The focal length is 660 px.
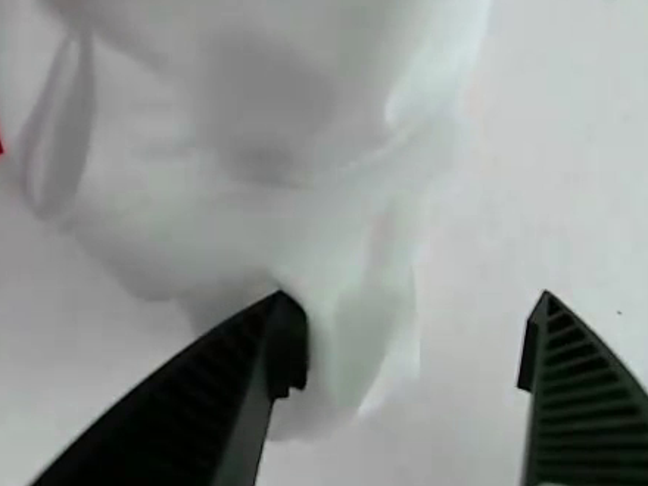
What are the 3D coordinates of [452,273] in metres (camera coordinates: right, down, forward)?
(0.031, 0.007, 0.159)

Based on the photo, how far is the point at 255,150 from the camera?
4.29 inches

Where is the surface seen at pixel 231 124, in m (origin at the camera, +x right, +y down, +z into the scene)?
(-0.015, -0.019, 0.108)

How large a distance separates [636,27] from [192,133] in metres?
0.10

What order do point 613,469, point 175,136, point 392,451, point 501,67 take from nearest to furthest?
point 613,469 → point 175,136 → point 501,67 → point 392,451

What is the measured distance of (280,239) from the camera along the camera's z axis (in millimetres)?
122

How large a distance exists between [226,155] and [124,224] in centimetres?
2.2

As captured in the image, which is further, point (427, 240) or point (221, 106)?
point (427, 240)

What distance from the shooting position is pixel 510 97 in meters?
0.14

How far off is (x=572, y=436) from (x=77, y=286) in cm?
12.2

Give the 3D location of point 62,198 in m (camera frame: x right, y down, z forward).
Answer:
(-0.046, -0.008, 0.118)

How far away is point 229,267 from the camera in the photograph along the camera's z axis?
0.12m

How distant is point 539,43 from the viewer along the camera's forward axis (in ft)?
0.46

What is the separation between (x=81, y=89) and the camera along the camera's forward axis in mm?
121

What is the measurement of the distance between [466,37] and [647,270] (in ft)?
0.27

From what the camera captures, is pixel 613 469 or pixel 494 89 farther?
pixel 494 89

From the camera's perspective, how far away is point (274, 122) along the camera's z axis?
0.10 m

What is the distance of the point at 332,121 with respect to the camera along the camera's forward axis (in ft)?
0.33

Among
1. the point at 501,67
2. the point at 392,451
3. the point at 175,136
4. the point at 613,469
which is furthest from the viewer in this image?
the point at 392,451

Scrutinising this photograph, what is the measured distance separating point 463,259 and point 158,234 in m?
0.07

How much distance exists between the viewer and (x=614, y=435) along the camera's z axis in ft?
0.31

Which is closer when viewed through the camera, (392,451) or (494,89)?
(494,89)

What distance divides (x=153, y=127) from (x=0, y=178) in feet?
0.22
